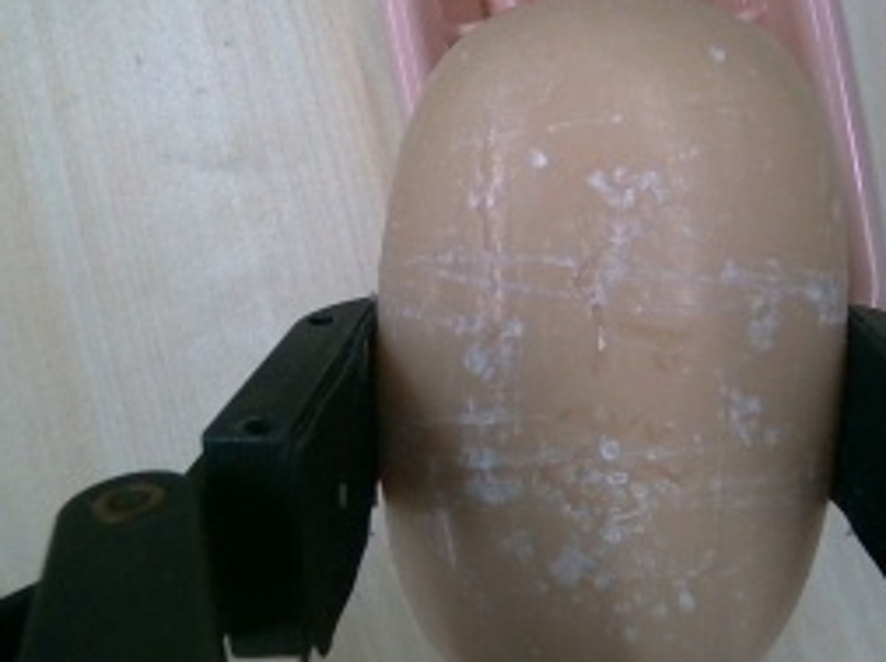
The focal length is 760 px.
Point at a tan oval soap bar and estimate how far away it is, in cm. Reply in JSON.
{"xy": [614, 278], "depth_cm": 7.6}
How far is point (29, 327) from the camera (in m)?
0.179
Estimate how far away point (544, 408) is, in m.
0.078
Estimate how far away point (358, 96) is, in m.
0.176
